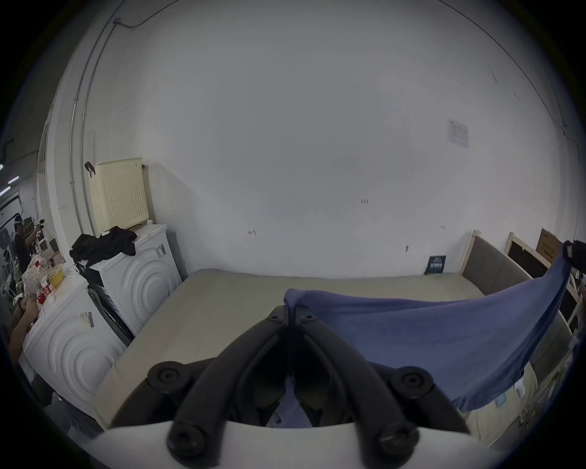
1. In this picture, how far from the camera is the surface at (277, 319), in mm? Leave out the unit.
91
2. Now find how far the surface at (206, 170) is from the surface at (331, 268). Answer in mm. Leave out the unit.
967
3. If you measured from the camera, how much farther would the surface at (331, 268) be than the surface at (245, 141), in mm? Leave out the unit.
232
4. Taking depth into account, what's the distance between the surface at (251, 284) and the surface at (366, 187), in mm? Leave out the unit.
841
